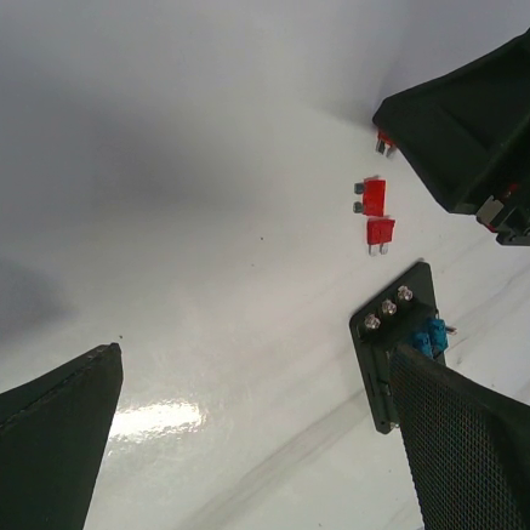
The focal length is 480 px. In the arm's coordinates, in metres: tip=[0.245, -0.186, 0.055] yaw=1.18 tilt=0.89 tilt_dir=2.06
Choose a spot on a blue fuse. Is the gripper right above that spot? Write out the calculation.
Blue fuse: at (437, 326)
Spot straight below the gripper: (163, 317)
Error right in the image ≈ 0.152 m
Error up in the image ≈ -0.027 m
Image right, in the arm's axes = (cos(yaw), sin(yaw)) = (cos(1.18), sin(1.18)) = (0.381, 0.925)
Image up, in the arm's axes = (-sin(yaw), cos(yaw)) = (-0.925, 0.381)
Move = error right × image right + error up × image up = 0.152 × (0.381, 0.925) + (-0.027) × (-0.925, 0.381) = (0.083, 0.130) m
New position = tip + move = (0.245, -0.186) + (0.083, 0.130) = (0.328, -0.056) m
Distance to move = √(0.083² + 0.130²) = 0.154 m
Lined up (within 0.02 m)? 0.154 ≥ 0.02, so no
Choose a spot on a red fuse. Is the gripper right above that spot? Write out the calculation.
Red fuse: at (380, 227)
Spot straight below the gripper: (163, 317)
Error right in the image ≈ 0.126 m
Error up in the image ≈ 0.028 m
Image right, in the arm's axes = (cos(yaw), sin(yaw)) = (cos(1.18), sin(1.18)) = (0.381, 0.925)
Image up, in the arm's axes = (-sin(yaw), cos(yaw)) = (-0.925, 0.381)
Move = error right × image right + error up × image up = 0.126 × (0.381, 0.925) + 0.028 × (-0.925, 0.381) = (0.022, 0.127) m
New position = tip + move = (0.245, -0.186) + (0.022, 0.127) = (0.267, -0.059) m
Distance to move = √(0.022² + 0.127²) = 0.129 m
Lined up (within 0.02 m)? 0.129 ≥ 0.02, so no
